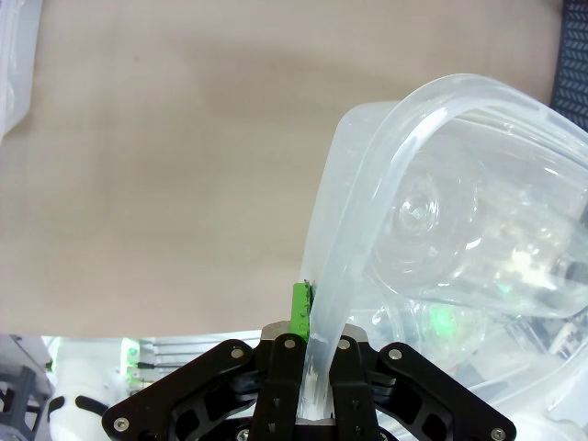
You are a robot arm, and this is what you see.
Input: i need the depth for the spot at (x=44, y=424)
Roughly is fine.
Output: approximately 127cm
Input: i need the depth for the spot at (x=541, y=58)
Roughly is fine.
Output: approximately 34cm
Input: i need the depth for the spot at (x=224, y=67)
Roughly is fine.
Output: approximately 29cm
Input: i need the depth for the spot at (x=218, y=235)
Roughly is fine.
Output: approximately 37cm
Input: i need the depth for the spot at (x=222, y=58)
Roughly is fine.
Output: approximately 28cm
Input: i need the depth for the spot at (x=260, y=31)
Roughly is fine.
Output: approximately 28cm
